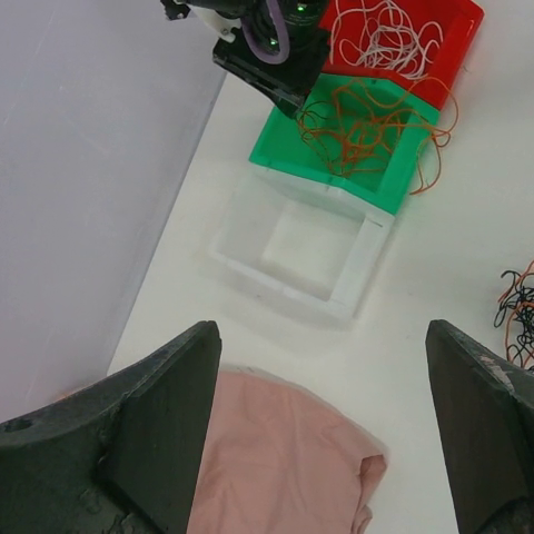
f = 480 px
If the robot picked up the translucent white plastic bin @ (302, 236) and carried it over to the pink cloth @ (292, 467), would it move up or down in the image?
Down.

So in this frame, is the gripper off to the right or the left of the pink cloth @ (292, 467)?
Right.

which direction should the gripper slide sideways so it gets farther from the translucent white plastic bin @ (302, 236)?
Right.

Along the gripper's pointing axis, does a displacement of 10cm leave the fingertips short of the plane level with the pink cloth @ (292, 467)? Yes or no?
No.

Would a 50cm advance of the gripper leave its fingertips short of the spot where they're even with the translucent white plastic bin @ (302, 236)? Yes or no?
No.

